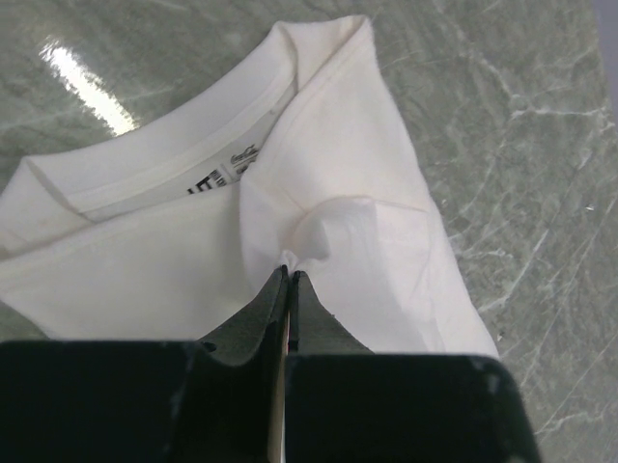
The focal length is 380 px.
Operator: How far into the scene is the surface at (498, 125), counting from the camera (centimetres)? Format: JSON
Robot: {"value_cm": 33.3}
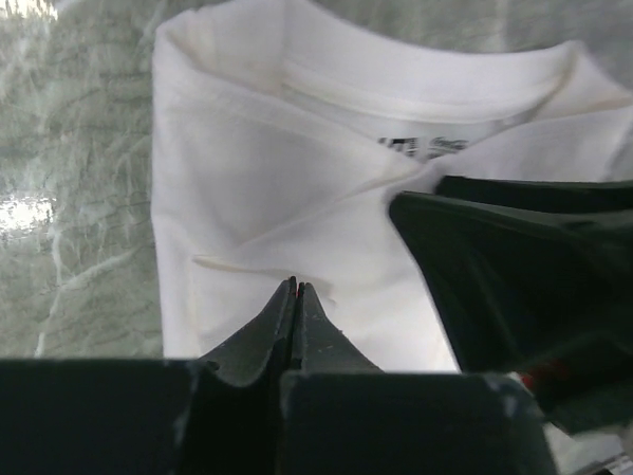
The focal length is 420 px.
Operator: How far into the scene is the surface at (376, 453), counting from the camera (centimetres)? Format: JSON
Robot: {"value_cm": 2.9}
